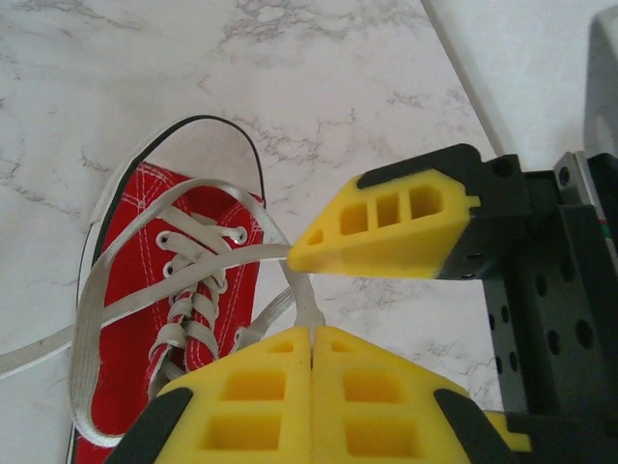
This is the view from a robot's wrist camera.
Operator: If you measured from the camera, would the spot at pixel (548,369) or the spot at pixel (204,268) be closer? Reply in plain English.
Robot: Closer: the spot at pixel (548,369)
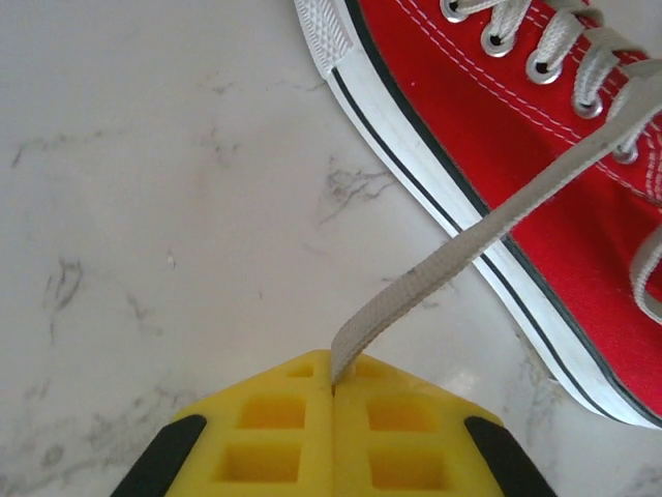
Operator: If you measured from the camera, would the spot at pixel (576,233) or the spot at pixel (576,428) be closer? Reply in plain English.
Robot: Closer: the spot at pixel (576,233)
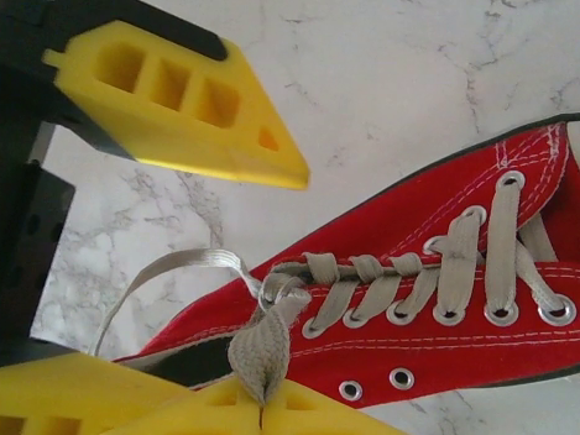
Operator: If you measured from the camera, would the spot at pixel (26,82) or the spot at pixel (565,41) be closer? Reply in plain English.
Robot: Closer: the spot at pixel (26,82)
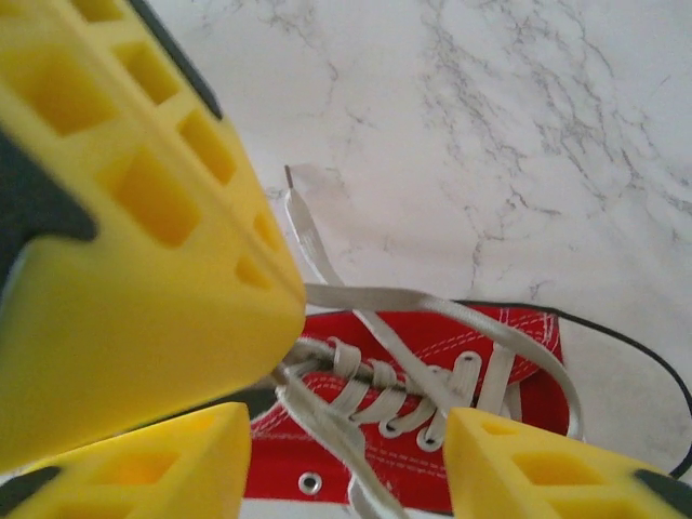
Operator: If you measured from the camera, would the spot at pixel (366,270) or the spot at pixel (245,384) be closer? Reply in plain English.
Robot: Closer: the spot at pixel (245,384)
